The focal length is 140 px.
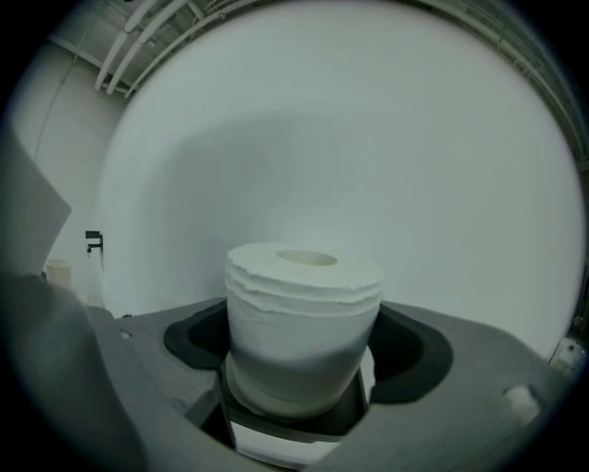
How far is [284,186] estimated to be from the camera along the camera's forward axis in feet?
0.449

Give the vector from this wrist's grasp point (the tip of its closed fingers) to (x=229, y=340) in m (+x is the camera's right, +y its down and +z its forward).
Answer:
(-0.032, 0.009, -0.043)

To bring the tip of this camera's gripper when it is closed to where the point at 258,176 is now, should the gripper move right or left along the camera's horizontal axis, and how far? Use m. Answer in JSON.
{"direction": "left", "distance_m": 0.035}

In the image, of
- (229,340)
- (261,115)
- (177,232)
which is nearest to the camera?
(229,340)

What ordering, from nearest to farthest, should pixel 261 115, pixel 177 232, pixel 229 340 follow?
pixel 229 340 → pixel 261 115 → pixel 177 232

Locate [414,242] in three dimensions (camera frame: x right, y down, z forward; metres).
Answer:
(0.112, 0.010, 0.109)

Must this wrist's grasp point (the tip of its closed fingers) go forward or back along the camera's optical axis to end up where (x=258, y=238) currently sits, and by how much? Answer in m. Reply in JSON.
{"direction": "forward", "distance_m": 0.036}

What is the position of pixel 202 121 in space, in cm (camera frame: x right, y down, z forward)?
(-15.7, -18.7, 17.0)

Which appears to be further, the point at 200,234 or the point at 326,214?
the point at 200,234

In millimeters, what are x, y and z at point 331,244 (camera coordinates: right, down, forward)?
(33, 11, 127)

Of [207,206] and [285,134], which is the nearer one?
[285,134]

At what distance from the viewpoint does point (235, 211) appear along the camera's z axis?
0.150 meters

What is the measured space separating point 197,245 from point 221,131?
0.164 metres

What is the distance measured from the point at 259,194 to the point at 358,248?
0.370 feet

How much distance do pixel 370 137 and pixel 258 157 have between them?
124mm

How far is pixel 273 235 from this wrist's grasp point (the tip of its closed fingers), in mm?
62

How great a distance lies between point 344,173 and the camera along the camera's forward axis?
12.4 cm

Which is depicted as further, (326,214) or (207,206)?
(207,206)

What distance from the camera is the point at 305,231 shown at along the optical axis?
13.2cm

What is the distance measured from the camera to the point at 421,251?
107 millimetres

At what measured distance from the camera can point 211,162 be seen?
6.31 inches

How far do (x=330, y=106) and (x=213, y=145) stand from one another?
6.43 inches

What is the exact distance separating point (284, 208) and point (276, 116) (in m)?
0.119

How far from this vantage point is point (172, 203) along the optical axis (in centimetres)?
17.9

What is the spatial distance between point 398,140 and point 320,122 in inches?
3.42

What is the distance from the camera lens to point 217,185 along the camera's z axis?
0.156 m

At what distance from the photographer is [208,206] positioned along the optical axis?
15.9cm
